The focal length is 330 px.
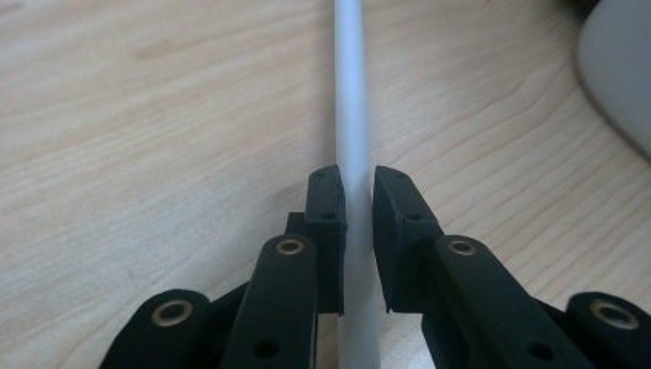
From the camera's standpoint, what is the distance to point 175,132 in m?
0.131

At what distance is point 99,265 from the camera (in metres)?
0.110

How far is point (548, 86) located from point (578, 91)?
1.4 centimetres

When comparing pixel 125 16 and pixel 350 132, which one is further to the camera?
pixel 125 16

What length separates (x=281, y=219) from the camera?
4.76 inches

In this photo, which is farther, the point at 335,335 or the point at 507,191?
the point at 507,191

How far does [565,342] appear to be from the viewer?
0.049 m

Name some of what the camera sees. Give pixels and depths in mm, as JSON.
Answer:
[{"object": "white stick", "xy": [352, 116], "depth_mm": 117}]

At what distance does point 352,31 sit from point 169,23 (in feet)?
0.280

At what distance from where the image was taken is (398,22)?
165 mm

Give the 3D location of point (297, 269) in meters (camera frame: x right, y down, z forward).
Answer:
(-0.005, 0.017, 0.066)

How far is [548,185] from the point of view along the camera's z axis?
135 millimetres

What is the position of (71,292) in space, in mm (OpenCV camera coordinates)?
(-81, 35, 106)

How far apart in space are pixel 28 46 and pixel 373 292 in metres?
0.174

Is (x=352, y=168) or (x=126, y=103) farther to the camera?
(x=126, y=103)

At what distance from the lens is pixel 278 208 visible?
0.123m

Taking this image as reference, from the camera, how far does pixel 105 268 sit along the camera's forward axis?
11.0cm

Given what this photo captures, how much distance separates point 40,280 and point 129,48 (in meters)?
0.099
